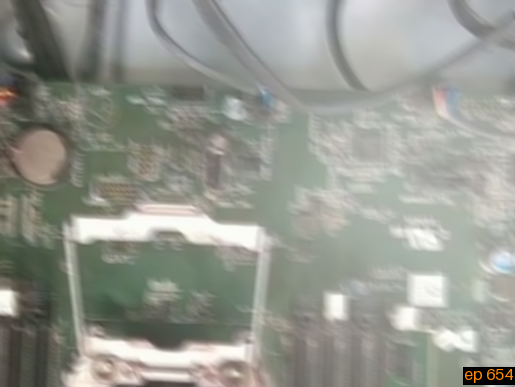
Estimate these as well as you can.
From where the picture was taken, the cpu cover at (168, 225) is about 9.0 inches away.
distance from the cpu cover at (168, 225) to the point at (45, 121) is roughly 2.5 inches
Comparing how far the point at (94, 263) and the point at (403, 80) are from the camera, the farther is the point at (403, 80).
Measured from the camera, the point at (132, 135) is 9.4 inches away.
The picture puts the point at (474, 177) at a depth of 9.6 inches.
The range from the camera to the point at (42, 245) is 9.0 inches.
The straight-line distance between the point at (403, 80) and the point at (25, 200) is 6.1 inches.
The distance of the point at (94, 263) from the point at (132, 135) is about 2.0 inches.
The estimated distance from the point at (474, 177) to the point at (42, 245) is 6.5 inches.
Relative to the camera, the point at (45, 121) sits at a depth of 9.3 inches.
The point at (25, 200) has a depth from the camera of 9.1 inches.
